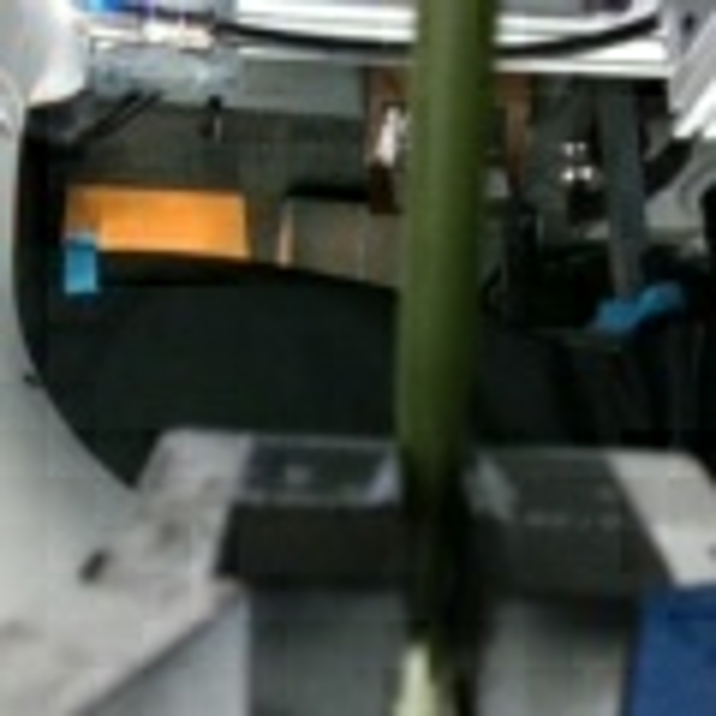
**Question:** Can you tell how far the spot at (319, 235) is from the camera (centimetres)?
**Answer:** 217.7 centimetres

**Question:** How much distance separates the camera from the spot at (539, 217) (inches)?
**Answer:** 85.1 inches

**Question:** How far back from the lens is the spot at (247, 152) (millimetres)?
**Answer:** 2072 millimetres

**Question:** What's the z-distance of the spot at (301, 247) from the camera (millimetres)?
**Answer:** 2188 millimetres

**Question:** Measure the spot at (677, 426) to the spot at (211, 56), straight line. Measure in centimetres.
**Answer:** 65.1 centimetres

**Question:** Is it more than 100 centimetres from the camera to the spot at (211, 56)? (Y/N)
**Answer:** N

